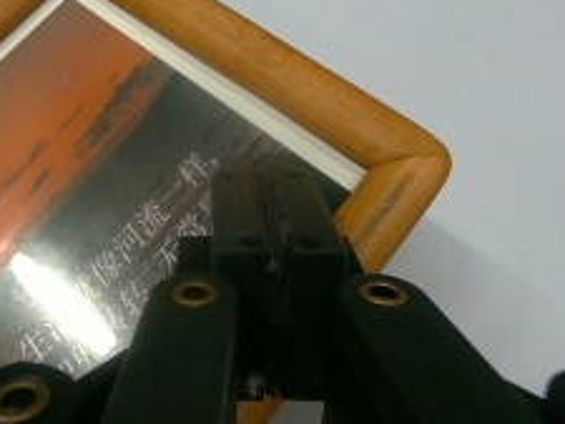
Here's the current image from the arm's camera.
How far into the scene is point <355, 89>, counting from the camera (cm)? It's about 11.9 centimeters away.
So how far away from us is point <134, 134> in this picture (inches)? Depth: 4.7 inches.
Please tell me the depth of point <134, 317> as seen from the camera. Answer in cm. Maybe 10.4 centimeters.
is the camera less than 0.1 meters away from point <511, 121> No.
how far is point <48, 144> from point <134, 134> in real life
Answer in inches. Looks like 0.8 inches.
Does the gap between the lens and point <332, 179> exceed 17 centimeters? No.
